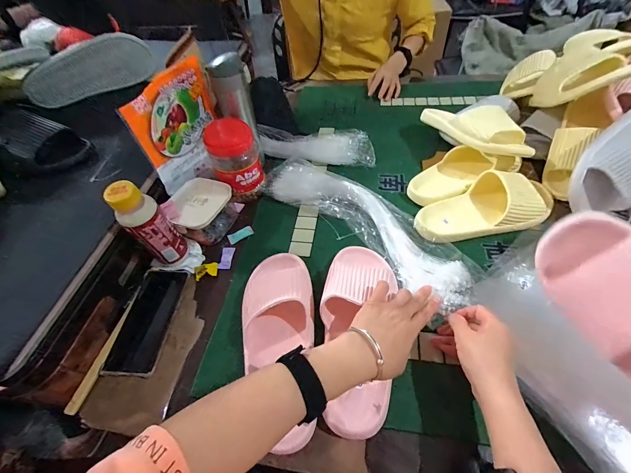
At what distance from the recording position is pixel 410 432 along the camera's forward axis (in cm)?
34.6

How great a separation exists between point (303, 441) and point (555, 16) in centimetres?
266.7

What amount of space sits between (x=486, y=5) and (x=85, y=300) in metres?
2.533

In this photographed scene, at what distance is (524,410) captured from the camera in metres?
0.288

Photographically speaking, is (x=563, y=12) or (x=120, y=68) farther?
(x=563, y=12)

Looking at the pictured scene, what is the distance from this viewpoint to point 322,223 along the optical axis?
55.5 centimetres

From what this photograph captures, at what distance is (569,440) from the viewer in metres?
0.325

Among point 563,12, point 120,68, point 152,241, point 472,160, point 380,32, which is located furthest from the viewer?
point 563,12

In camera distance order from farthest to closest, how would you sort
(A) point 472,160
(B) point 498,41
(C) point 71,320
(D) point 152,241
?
(B) point 498,41, (A) point 472,160, (D) point 152,241, (C) point 71,320

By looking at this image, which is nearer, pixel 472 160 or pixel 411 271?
pixel 411 271

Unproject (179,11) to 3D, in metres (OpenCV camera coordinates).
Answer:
(-0.363, -0.603, 0.804)

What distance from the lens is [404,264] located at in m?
0.472

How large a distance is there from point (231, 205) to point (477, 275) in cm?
43.8

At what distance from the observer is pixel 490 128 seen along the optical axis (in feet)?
1.711

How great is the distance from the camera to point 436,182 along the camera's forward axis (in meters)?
0.577

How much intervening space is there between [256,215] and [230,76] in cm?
24.8

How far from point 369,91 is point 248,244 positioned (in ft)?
1.870

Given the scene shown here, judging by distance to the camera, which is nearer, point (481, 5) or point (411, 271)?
point (411, 271)

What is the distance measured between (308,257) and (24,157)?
540 mm

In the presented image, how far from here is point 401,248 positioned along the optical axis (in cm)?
49.0

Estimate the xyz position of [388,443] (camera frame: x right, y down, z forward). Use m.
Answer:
(0.083, 0.236, 0.342)

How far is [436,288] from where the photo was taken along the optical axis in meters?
0.428

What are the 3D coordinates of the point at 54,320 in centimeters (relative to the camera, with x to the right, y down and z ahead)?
(-32.0, 10.3, 36.9)
